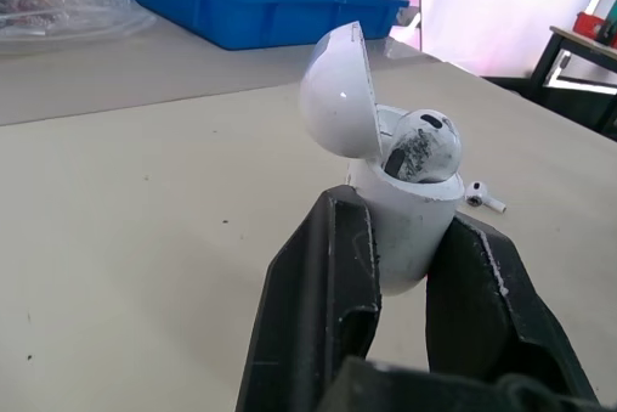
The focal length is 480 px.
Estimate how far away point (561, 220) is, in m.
0.345
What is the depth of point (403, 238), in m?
0.081
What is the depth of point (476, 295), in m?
0.073
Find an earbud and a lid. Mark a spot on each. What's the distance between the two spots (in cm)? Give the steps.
Earbud: pixel (424, 152), depth ≈ 7.9 cm
Lid: pixel (338, 108), depth ≈ 7.2 cm
Difference in the image plane ≈ 1.5 cm
Depth difference = 7.9 − 7.2 = 0.7 cm
Total distance = √(difference in the image plane² + depth difference²) = √(1.5² + 0.7²) = 1.7 cm
